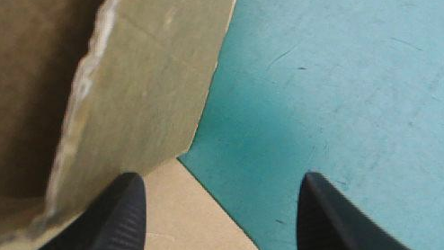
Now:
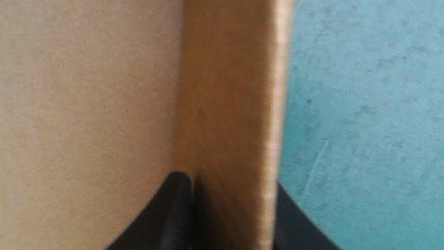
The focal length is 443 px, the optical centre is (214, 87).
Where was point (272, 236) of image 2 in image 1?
on the gripper
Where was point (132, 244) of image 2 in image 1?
on the gripper
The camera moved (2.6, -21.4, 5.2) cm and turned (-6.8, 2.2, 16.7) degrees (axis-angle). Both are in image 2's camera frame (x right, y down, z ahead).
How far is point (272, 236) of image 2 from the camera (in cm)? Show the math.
Match in image 1: it moves with the camera, so can't triangulate
Depth ≈ 8.7 cm
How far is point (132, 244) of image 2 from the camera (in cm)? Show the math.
Match in image 1: it moves with the camera, so can't triangulate
Depth ≈ 8.3 cm
